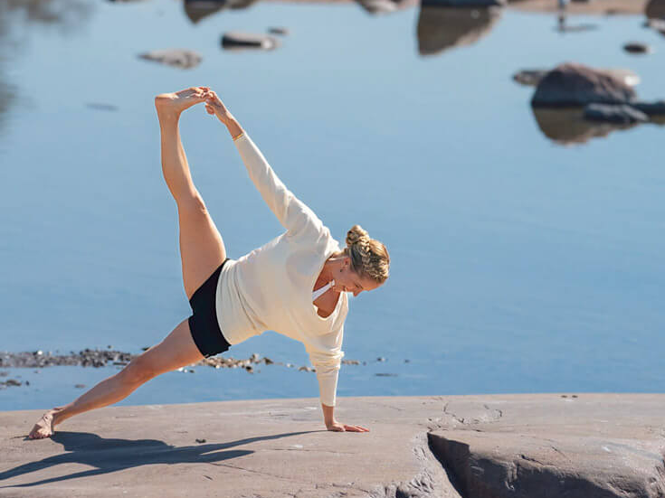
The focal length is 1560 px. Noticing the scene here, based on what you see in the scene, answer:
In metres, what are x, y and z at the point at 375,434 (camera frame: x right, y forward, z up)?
(0.21, 7.55, -0.89)

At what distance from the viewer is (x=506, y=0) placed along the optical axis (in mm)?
28424

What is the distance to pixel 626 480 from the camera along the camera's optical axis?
733 centimetres

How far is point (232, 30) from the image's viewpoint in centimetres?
2330

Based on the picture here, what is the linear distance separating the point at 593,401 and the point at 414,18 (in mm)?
18083

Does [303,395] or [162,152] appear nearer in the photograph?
[162,152]

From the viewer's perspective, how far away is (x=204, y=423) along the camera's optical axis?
800 centimetres

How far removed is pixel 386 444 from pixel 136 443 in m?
1.26

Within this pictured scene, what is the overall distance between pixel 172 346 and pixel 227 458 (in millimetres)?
755

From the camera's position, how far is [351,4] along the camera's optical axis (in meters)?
27.1

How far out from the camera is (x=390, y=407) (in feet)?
28.1

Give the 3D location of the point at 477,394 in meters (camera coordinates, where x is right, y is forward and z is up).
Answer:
(0.92, 9.99, -0.93)

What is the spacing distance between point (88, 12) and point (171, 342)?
1778 centimetres

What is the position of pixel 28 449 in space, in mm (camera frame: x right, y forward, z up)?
(-1467, 7521, -969)

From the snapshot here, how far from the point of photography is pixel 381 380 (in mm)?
10588

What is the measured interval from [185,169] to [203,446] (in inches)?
55.1

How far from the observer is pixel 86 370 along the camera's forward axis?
10397 millimetres

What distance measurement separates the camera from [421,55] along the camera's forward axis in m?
23.1

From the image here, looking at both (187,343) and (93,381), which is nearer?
(187,343)

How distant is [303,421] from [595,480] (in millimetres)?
1590
